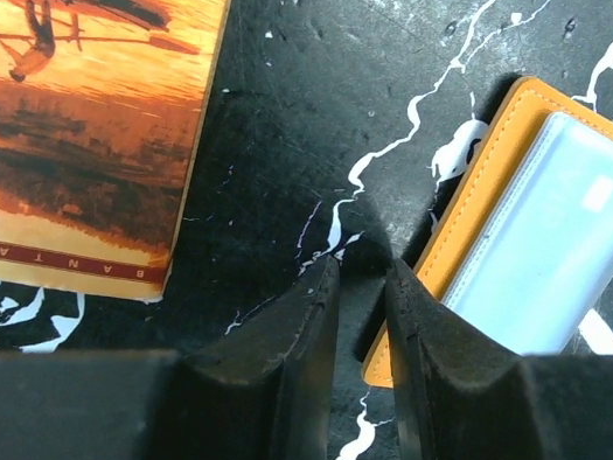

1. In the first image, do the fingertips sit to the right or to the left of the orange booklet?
right
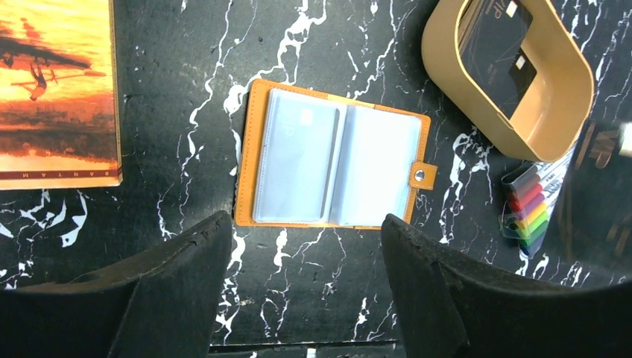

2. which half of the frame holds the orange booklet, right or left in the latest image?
left
